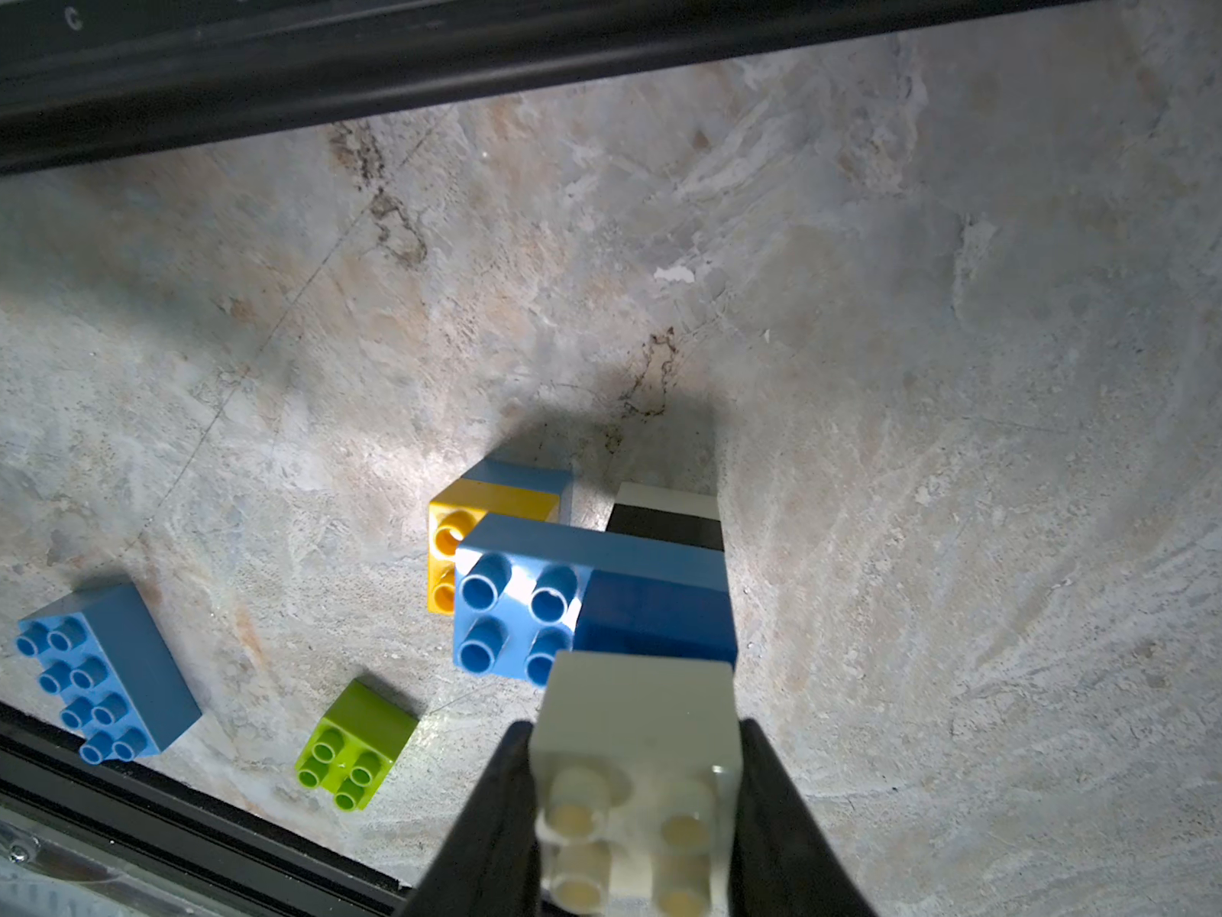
Would a robot be mistaken if it reported that the lime-green brick at (x=360, y=737) appears right of the long blue brick at (x=95, y=641) in the camera image?
[A] yes
[B] no
B
Facing the same way as the lens, would the long blue brick at (x=95, y=641) be off to your left or right?
[A] right
[B] left
B
